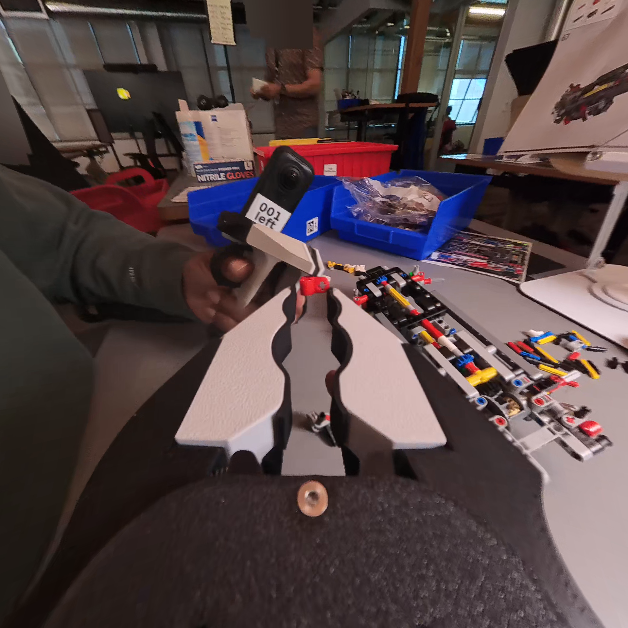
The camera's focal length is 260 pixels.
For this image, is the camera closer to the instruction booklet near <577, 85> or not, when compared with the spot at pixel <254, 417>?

No.

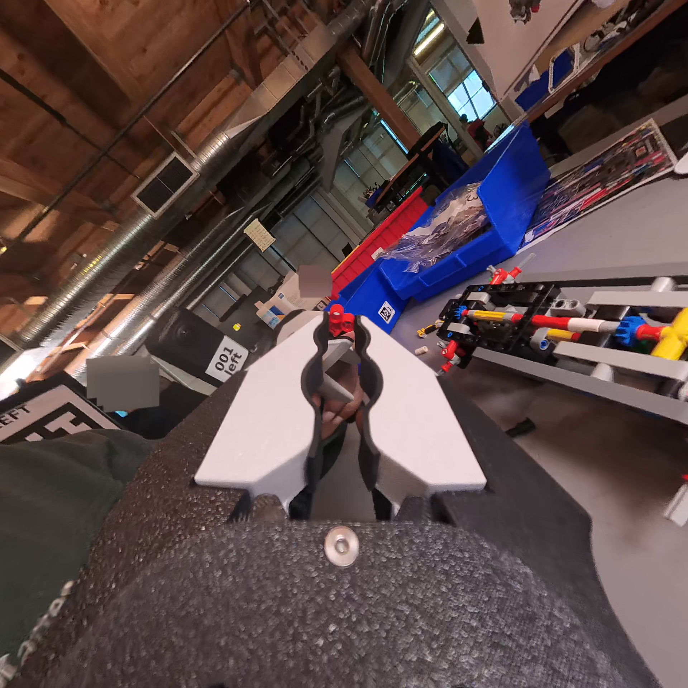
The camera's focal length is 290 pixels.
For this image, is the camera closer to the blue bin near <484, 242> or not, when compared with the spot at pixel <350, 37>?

Yes.

